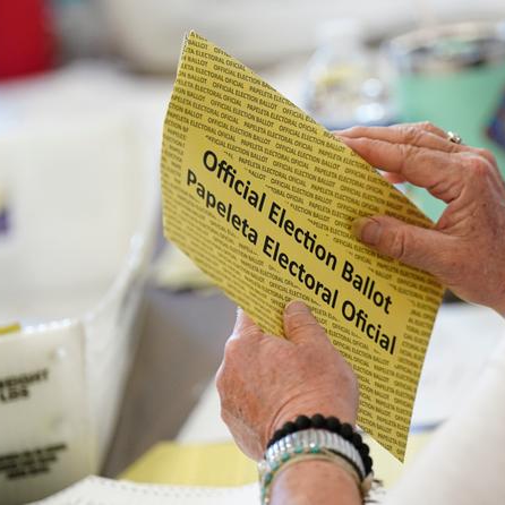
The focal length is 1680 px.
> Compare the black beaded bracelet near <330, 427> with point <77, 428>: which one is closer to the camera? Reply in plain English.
In this photo, of the black beaded bracelet near <330, 427> and point <77, 428>, the one closer to the camera is the black beaded bracelet near <330, 427>.
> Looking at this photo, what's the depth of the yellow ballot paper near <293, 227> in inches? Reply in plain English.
The estimated depth of the yellow ballot paper near <293, 227> from the camera is 44.2 inches.
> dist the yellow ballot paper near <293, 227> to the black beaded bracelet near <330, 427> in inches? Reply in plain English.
Taking depth into account, the yellow ballot paper near <293, 227> and the black beaded bracelet near <330, 427> are 5.9 inches apart.
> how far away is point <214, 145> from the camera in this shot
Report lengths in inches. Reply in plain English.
Along the camera's viewing axis, point <214, 145> is 43.3 inches out.
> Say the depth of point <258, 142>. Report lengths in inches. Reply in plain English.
The photo places point <258, 142> at a depth of 43.6 inches.
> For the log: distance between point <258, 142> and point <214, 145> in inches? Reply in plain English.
Taking depth into account, point <258, 142> and point <214, 145> are 1.2 inches apart.
